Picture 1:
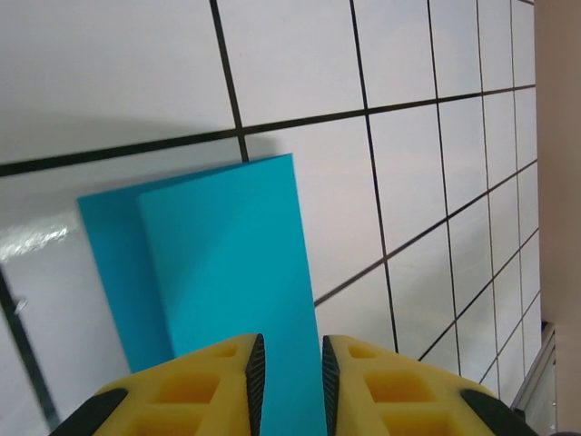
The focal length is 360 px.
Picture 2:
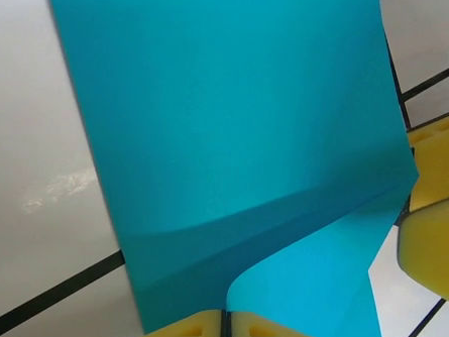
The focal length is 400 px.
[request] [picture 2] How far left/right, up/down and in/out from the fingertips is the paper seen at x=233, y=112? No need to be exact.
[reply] right by 2 mm / up by 37 mm / forward by 54 mm
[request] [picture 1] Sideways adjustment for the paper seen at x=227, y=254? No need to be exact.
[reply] left by 24 mm
